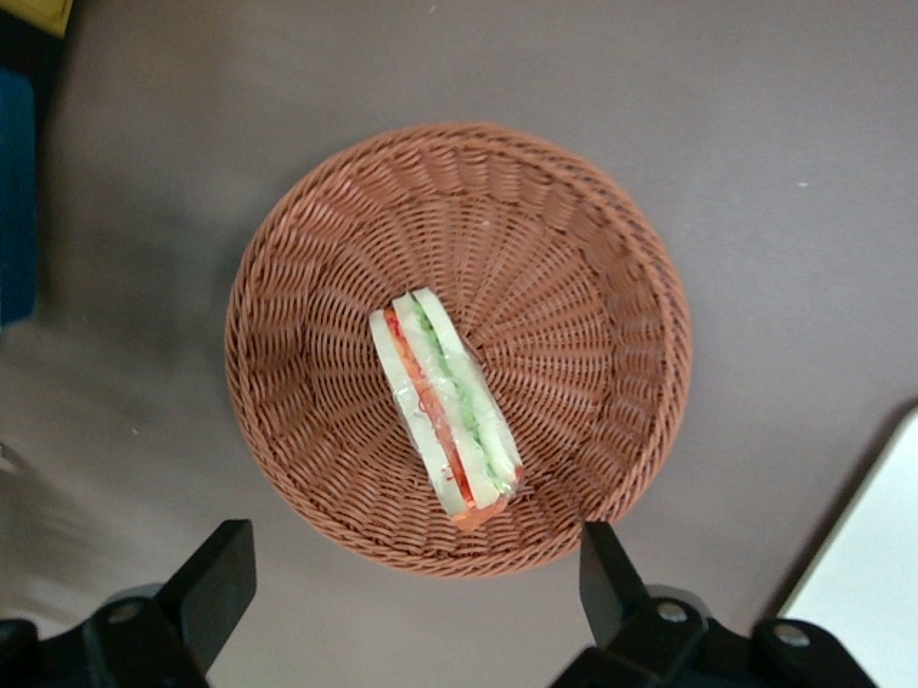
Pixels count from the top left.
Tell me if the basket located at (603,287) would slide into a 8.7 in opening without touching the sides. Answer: No
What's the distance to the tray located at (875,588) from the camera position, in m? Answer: Around 0.415 m.
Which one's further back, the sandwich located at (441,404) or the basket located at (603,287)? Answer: I think the basket.
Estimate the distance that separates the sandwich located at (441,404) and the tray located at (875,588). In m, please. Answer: About 0.367 m, straight-line.
